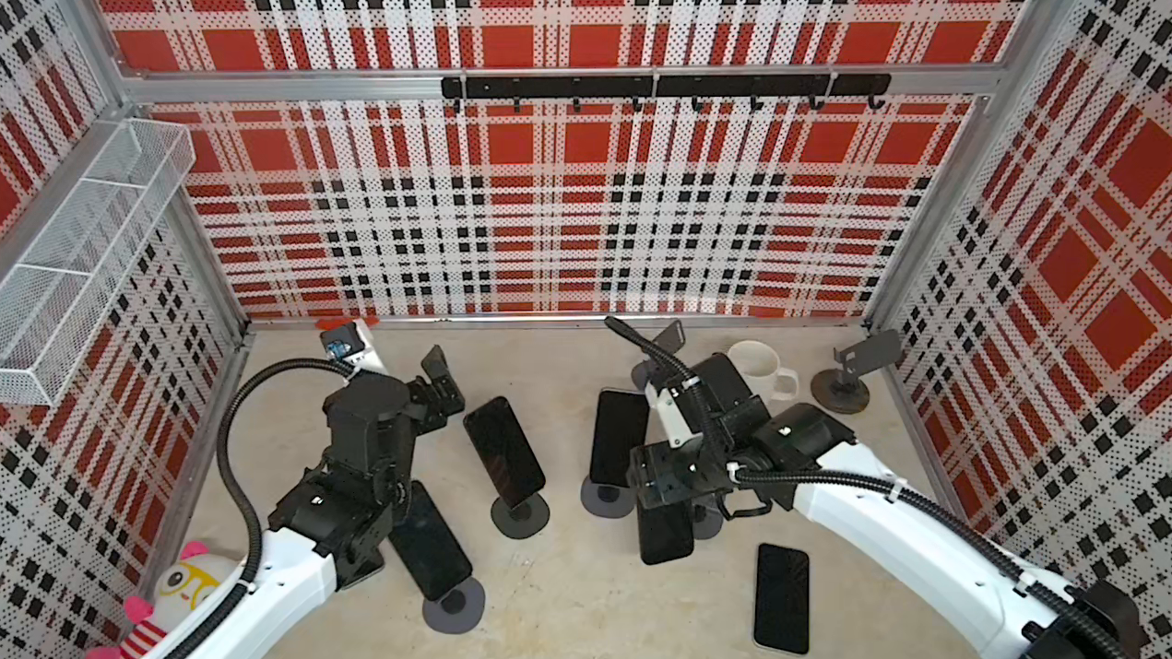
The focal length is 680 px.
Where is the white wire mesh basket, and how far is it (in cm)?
(23, 346), 69.4 cm
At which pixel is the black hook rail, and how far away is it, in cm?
(813, 87), 89.6 cm
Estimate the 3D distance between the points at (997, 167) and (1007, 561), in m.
0.743
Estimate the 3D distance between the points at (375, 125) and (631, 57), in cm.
37.2
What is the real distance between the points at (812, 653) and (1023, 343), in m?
0.505
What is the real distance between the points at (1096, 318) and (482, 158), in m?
0.821
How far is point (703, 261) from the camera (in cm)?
121.2
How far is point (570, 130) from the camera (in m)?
0.995
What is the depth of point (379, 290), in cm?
124.1
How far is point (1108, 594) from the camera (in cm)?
43.4
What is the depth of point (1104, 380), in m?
0.785
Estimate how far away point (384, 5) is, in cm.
84.9
